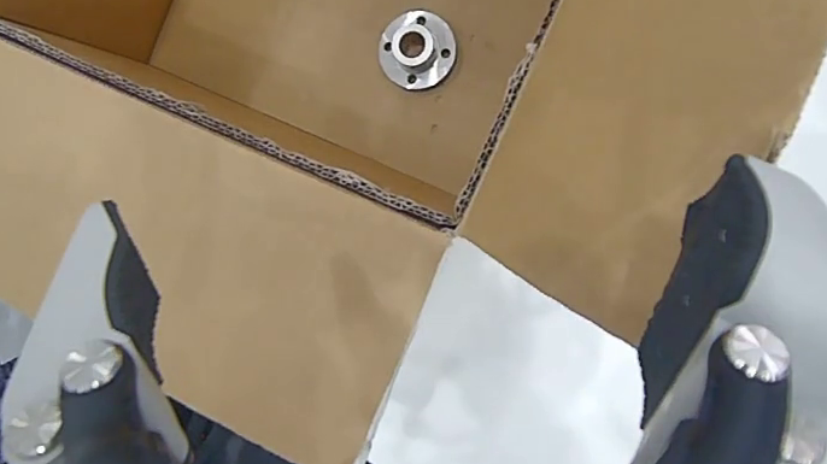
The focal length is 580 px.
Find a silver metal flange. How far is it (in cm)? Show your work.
Position in the image: (416, 53)
Opposite edges: (417, 10), (417, 89)
Span in the image = 89 − 10 = 79 px
Actual span ≈ 5.7 cm
Depth = focal length × actual span ÷ span in the image = 580 × 5.7 ÷ 79 = 41.8 cm
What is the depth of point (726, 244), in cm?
9.1
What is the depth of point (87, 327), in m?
0.086
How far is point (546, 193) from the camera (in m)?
0.218
